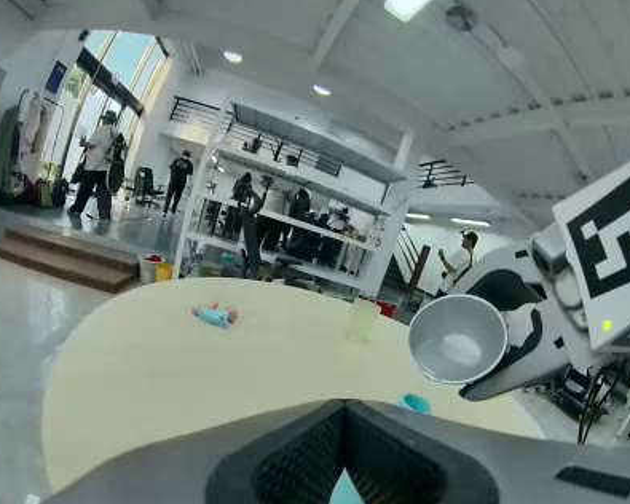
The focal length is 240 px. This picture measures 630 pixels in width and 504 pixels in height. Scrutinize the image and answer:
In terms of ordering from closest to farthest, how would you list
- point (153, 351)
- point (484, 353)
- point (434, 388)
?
point (484, 353) < point (153, 351) < point (434, 388)

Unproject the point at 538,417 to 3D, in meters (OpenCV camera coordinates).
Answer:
(2.372, 1.698, 1.558)

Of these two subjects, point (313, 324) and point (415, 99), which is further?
point (415, 99)

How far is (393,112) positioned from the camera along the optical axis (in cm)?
269.4

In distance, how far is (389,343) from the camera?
642 millimetres

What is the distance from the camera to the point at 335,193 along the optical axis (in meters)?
2.431

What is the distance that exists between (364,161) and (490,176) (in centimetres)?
241.8

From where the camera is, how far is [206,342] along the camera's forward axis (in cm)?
39.0

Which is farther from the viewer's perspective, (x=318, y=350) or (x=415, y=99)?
(x=415, y=99)

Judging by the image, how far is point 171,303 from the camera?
0.484 meters

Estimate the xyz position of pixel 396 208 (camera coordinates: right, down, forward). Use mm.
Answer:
(929, -523, 2691)

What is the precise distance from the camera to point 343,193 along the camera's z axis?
7.513 ft

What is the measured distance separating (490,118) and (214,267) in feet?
11.359

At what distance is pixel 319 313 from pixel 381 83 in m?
2.934

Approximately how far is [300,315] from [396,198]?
243.6 centimetres

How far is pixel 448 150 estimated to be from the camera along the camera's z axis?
9.920 feet

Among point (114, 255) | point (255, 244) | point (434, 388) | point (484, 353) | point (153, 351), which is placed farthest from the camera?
point (114, 255)

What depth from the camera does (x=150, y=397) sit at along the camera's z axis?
22.8cm

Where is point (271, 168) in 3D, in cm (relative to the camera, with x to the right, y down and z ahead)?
(-39.7, -77.1, 219.2)

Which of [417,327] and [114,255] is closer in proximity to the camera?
[417,327]

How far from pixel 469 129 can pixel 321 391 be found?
335.7 centimetres

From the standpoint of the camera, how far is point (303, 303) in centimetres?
78.7

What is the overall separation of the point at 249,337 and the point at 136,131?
7694 millimetres
